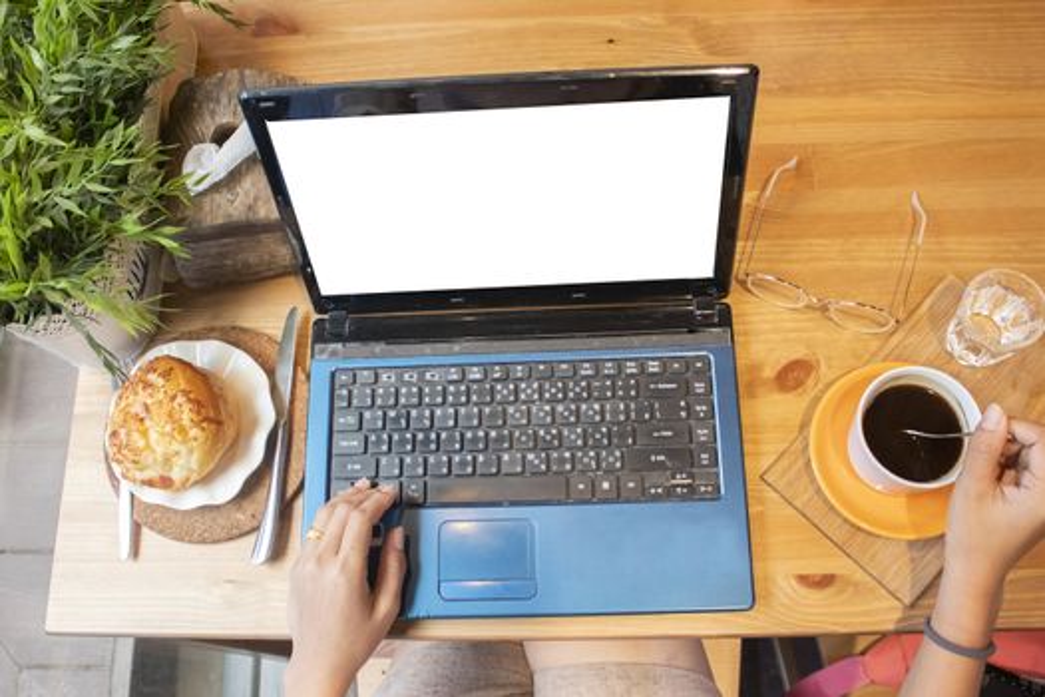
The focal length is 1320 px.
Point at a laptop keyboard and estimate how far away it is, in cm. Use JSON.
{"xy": [530, 431], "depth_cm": 101.8}
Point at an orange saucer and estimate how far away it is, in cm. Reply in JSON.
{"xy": [850, 482], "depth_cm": 100.1}
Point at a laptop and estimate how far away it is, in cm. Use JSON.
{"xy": [528, 329], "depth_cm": 104.6}
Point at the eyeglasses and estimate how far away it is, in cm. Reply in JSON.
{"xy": [831, 305], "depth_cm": 105.6}
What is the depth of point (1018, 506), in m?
0.929
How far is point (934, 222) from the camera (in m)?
1.076
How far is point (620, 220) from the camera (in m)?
0.983
